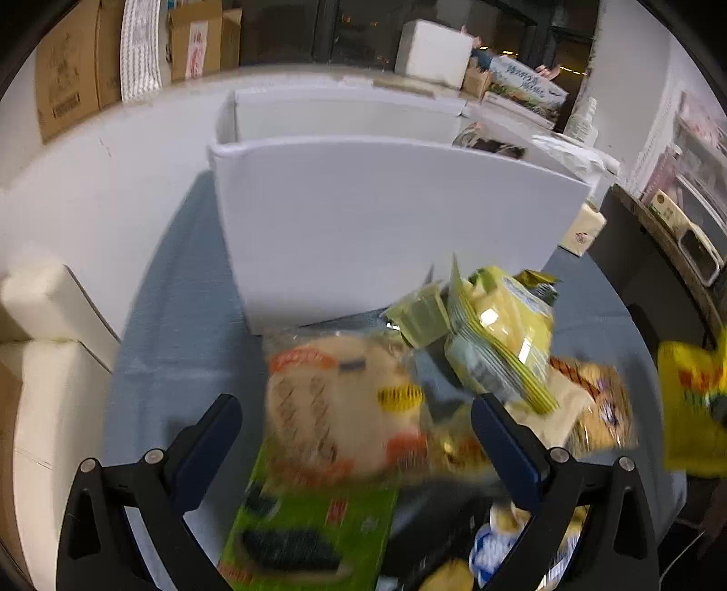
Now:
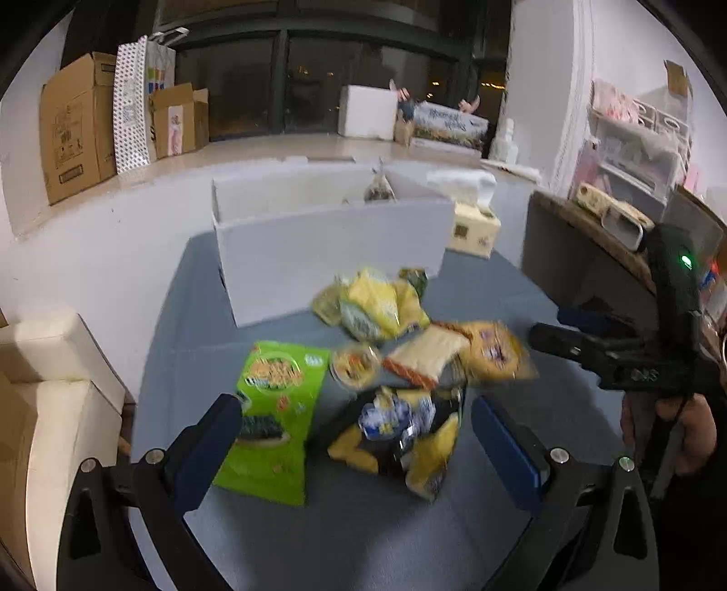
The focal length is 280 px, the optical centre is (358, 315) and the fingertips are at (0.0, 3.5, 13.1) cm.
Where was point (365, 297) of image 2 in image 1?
[504, 331]
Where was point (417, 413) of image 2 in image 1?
[563, 558]
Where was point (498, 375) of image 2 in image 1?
[608, 446]
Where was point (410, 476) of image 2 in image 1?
out of view
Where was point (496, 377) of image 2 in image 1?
[606, 447]
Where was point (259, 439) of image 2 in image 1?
[297, 570]
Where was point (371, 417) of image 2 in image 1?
[488, 551]
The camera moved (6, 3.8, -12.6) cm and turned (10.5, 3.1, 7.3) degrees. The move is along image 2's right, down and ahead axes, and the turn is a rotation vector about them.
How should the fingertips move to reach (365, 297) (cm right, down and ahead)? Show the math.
Same point in image 1: (504, 331)
Lens distortion: noticeable, but triangulation still works here
With the camera's turn undone = (504, 331) rotated by (-10.5, -3.1, -7.3) degrees = (492, 364)
Disparity in x = 492 - 365 = 127 px
Pixels from centre = 492 - 358 = 134 px
Depth = (focal length × move right - pixels from centre × move ahead) / disparity = (280 × 6 - 134 × (-12.6)) / 127 = (1680 - (-1688.4)) / 127 = 3368.4 / 127 = 26.5 cm
Right of the camera = (x - centre x) × depth / focal length = (365 - 358) × 26.5 / 280 = 0.7 cm
Down from the camera = (y - centre y) × depth / focal length = (297 - 315) × 26.5 / 280 = -1.7 cm
Offset = (right, down, depth) - fingertips = (0.7, -1.7, 26.5) - (0.0, 3.5, 13.1) = (0.7, -5.2, 13.4) cm
Between the fingers? no
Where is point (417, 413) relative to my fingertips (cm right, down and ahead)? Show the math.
Same point in image 1: (563, 558)
Lens distortion: too large to triangulate
Depth by eye ≈ 17.2 cm
Right of the camera ≈ 3.8 cm
Down from the camera ≈ 6.4 cm
Offset = (right, down, depth) - fingertips = (3.8, 6.4, 17.2) - (0.0, 3.5, 13.1) = (3.8, 2.9, 4.1) cm
Between the fingers? no
